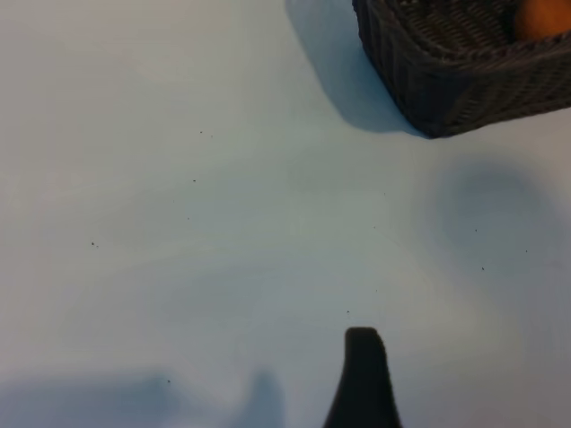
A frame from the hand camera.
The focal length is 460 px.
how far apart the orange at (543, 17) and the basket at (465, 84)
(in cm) around 11.5 cm
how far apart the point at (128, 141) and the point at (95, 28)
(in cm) around 10.7 cm
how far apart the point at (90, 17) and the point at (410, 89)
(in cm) around 23.2 cm
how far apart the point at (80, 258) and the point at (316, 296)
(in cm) around 12.2 cm
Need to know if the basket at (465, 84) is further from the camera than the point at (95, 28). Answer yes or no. no
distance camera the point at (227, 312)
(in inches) around 8.9 in
